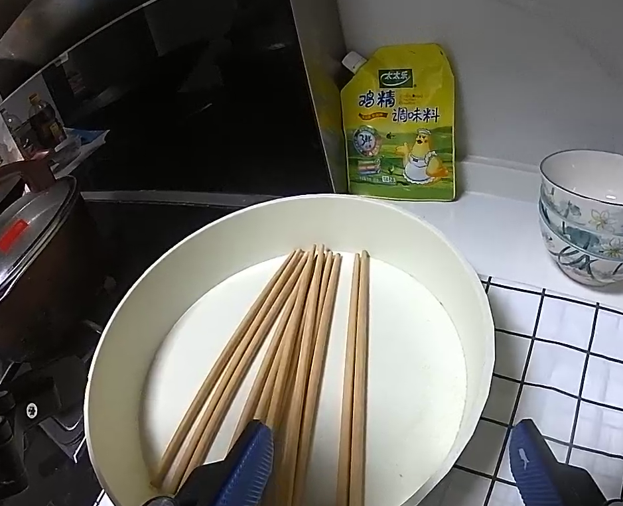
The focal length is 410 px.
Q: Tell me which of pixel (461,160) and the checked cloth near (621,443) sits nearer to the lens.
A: the checked cloth near (621,443)
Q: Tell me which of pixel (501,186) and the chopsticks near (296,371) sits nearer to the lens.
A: the chopsticks near (296,371)
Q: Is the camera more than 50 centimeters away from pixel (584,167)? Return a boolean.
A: false
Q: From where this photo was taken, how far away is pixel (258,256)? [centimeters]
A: 38.5 centimeters, roughly.
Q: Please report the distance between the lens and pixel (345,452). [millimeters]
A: It's roughly 233 millimeters from the lens.
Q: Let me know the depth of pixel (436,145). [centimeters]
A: About 40.8 centimeters.
